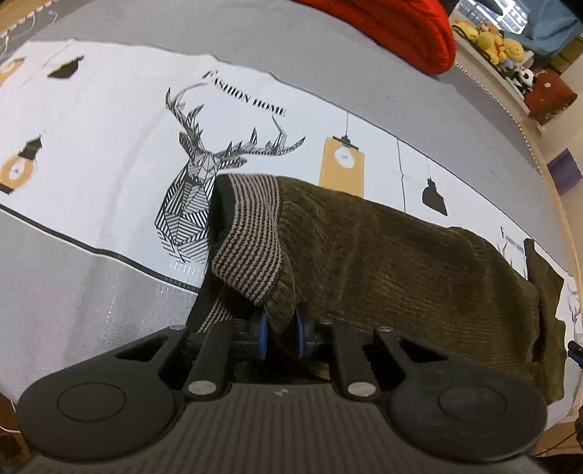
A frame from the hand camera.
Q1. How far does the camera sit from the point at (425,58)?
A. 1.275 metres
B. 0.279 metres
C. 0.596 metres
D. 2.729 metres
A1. C.

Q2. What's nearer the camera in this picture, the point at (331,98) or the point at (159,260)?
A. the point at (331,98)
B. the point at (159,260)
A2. B.

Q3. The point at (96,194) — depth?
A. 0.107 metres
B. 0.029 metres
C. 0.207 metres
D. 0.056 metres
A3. C.

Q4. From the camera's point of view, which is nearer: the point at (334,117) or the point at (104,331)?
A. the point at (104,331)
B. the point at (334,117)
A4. A.

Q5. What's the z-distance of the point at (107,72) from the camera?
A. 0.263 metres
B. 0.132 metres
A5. A.

